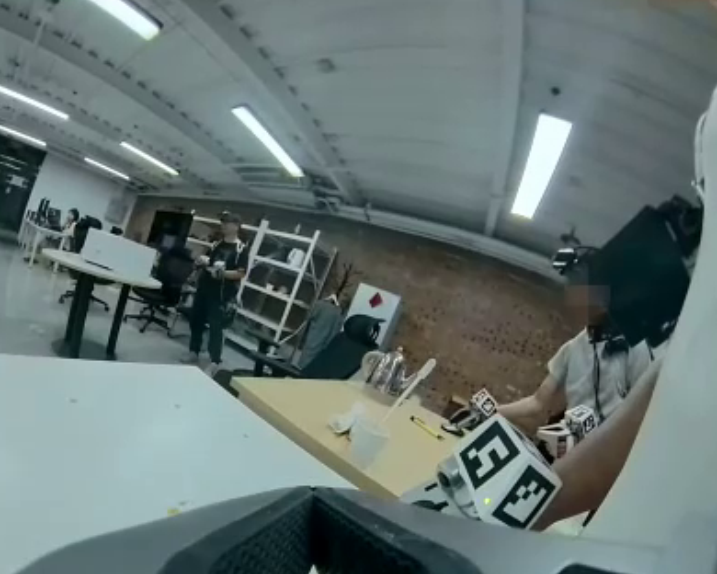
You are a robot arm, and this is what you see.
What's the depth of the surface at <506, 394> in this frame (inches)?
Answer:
123.8 in
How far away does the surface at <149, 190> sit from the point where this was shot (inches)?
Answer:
182.8 in
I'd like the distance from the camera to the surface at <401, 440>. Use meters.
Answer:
0.692 m
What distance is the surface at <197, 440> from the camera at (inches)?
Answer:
12.0 in
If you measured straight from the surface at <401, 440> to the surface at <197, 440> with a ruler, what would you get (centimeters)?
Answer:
56.2 cm
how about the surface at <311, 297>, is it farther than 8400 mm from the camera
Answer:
no
